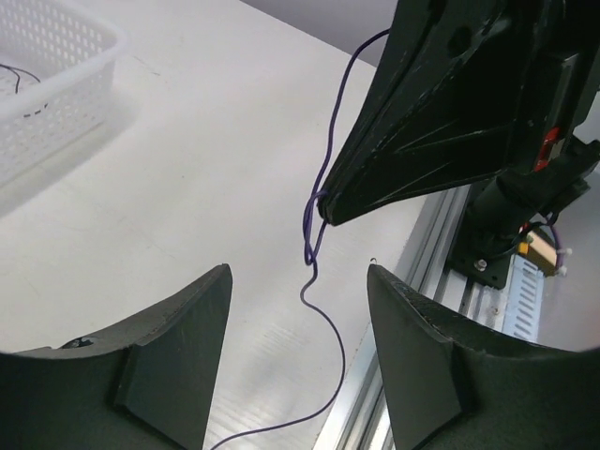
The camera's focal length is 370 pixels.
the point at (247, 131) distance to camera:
48.4cm.
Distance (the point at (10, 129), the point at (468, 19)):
34.9cm.
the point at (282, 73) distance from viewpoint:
58.2cm.
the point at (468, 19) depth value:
11.8cm.
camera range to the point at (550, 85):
12.6cm.
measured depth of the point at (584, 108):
13.8cm.
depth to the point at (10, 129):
30.2cm.
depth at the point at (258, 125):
49.7cm.
